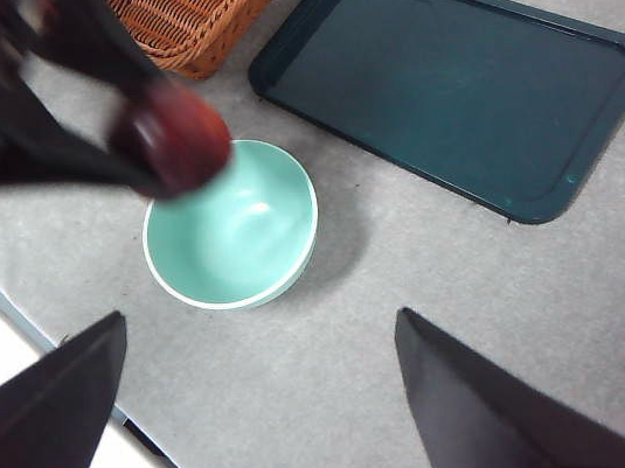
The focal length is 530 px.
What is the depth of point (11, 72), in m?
0.209
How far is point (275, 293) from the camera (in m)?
0.323
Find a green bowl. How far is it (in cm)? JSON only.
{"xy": [229, 245], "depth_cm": 39.3}
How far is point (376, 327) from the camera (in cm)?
34.2
